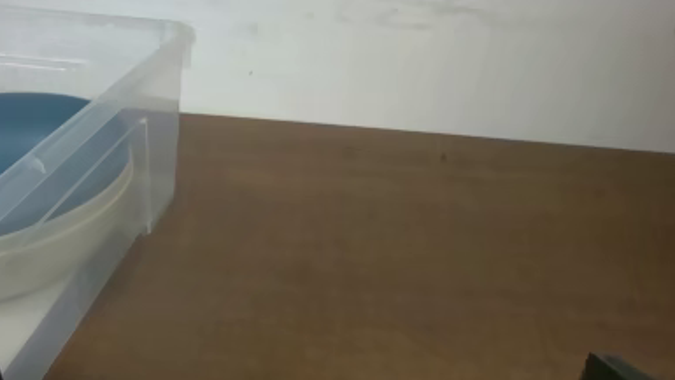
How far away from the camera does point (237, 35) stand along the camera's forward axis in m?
0.578

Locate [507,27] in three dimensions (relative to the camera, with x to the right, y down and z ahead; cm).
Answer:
(16.5, -16.1, 57.4)

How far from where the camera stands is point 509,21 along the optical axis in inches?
22.54

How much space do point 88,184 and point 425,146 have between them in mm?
377

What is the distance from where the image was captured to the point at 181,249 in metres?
0.404

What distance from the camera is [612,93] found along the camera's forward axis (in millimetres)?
609

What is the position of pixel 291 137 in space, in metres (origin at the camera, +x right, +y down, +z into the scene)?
(-0.049, -0.055, 0.588)

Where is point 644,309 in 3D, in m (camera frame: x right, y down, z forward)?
(0.204, 0.080, 0.403)

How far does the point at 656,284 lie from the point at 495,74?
0.261 m

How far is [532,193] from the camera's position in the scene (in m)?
0.534

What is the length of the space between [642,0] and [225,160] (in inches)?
16.60

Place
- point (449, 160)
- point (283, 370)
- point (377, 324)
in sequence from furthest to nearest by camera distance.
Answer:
point (449, 160), point (377, 324), point (283, 370)

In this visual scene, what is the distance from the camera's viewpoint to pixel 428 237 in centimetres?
45.2

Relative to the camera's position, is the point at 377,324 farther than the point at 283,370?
Yes

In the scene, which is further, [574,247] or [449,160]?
[449,160]

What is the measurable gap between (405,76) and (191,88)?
0.229 meters

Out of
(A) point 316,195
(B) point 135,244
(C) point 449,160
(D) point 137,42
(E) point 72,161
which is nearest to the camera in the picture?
(E) point 72,161

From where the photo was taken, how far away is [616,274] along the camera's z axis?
0.437 meters

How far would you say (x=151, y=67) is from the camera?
13.01 inches

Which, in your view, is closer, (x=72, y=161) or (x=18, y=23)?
(x=72, y=161)

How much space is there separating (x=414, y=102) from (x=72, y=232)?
40.8 centimetres

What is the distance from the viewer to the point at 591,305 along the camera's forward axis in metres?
0.400

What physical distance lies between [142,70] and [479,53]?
37.6 cm
